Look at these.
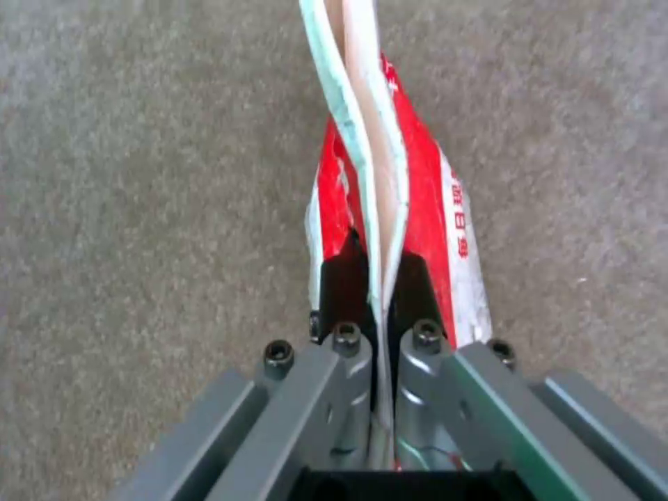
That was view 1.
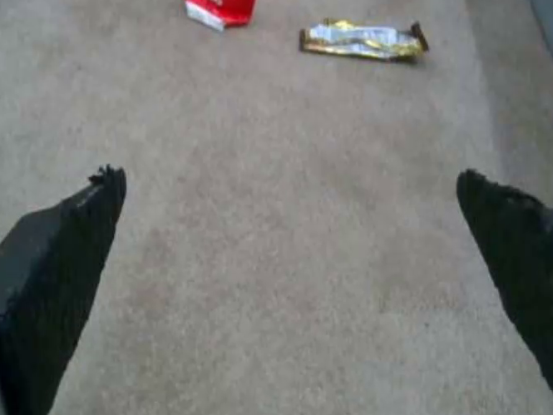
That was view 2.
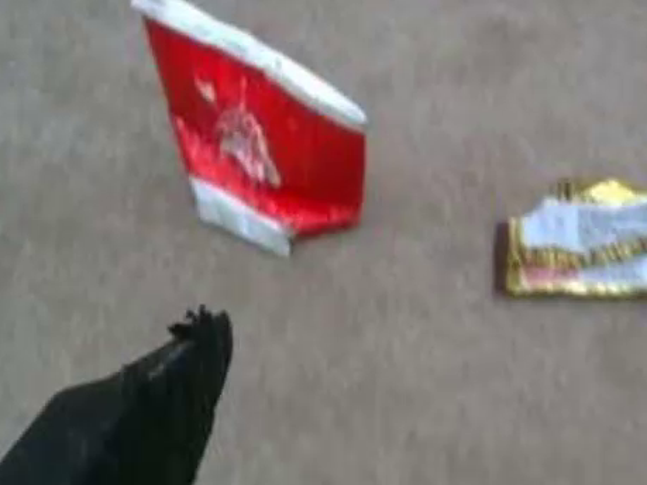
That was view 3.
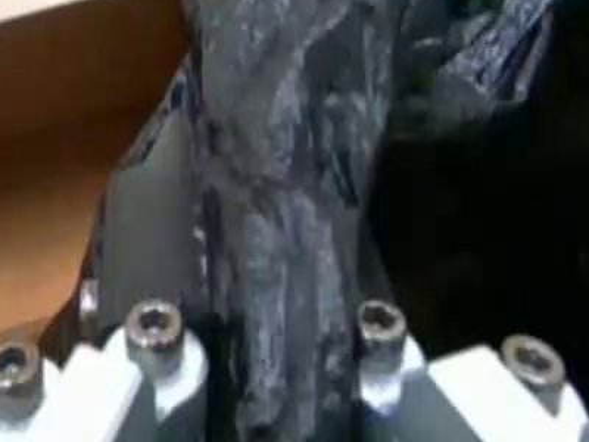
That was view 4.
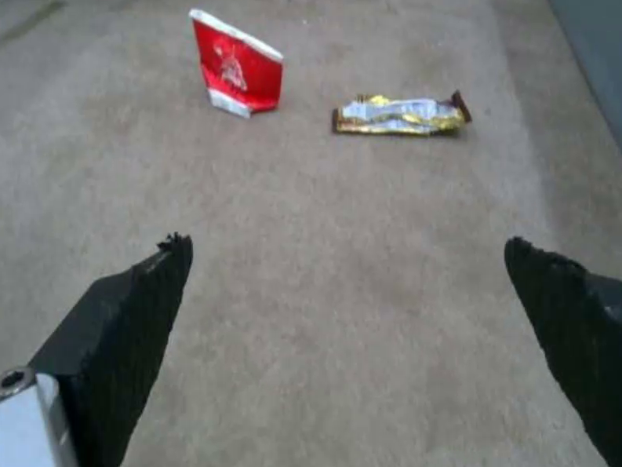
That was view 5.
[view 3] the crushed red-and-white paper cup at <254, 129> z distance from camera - 42.5 centimetres.
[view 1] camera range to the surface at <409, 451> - 9.9 centimetres.
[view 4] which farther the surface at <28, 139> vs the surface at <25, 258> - The surface at <28, 139>.
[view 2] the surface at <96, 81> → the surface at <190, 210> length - 23.8 centimetres.
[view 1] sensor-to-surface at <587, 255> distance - 15.7 centimetres.
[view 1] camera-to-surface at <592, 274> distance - 15.5 centimetres.
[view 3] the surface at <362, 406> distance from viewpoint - 35.7 centimetres.
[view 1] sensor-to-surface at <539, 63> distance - 17.2 centimetres.
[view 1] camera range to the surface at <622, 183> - 16.1 centimetres.
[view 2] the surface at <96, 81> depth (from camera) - 55.1 centimetres.
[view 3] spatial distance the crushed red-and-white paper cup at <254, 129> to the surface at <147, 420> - 33.2 centimetres.
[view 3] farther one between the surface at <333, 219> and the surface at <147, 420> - The surface at <333, 219>.
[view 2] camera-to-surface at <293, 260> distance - 41.5 centimetres.
